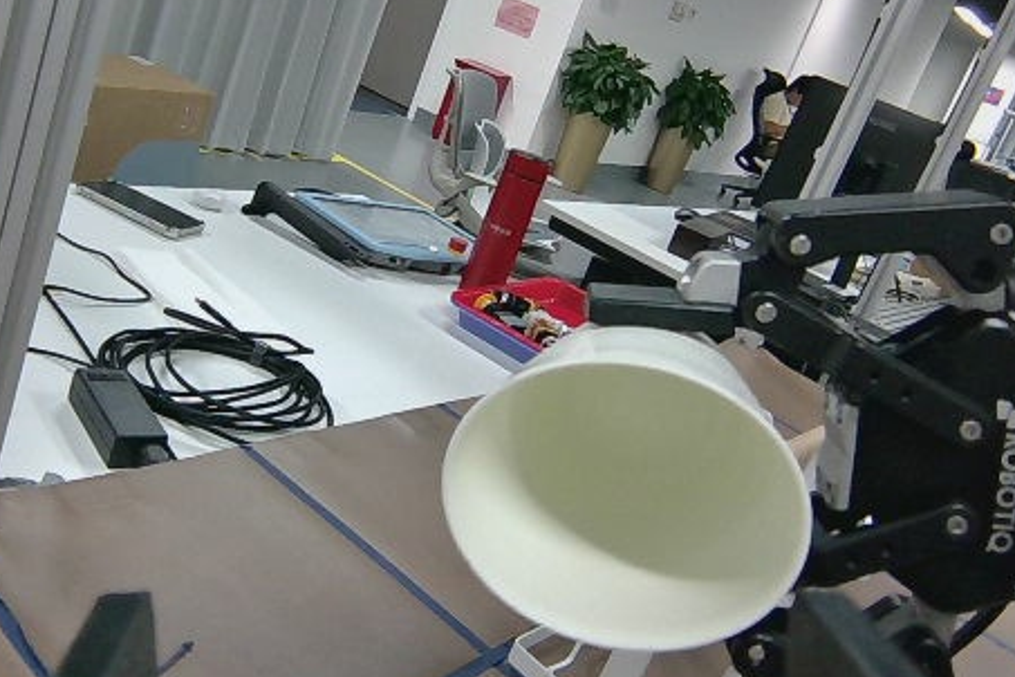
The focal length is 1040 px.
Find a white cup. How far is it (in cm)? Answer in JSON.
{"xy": [624, 489], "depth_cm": 32.1}
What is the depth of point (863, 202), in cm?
31.7
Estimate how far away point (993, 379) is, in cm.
30.2
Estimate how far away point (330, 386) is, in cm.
107.7
